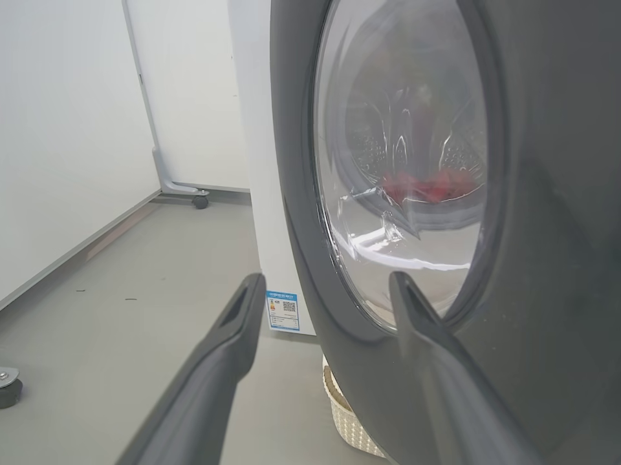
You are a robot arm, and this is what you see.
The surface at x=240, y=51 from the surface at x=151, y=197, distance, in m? ~0.911 m
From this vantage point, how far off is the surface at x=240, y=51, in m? Maybe 0.394 m.
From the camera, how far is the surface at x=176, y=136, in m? The surface at x=176, y=136 sits about 1.098 m away.
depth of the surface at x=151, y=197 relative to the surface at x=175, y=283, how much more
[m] About 0.315 m.
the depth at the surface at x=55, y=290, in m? The camera is 0.826 m from the surface at x=55, y=290.
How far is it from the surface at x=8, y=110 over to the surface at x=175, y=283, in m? I'd say 0.520 m.
